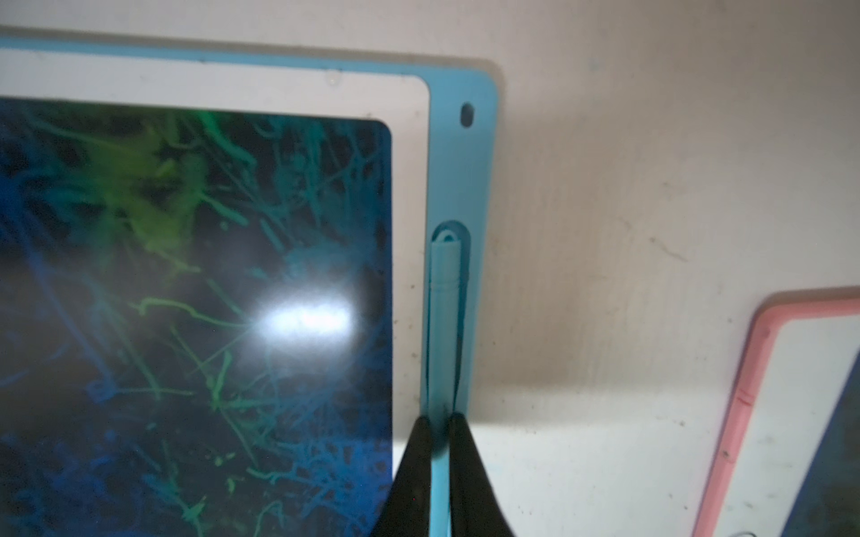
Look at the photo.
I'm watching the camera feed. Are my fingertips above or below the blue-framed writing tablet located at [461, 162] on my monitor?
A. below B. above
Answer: A
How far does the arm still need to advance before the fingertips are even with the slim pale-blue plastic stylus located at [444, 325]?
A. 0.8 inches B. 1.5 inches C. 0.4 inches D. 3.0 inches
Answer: C
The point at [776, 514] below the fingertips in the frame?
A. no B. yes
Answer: B
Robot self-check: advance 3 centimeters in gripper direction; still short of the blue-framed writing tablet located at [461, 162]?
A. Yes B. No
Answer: B
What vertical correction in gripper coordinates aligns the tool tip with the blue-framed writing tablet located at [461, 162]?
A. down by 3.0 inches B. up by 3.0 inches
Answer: B
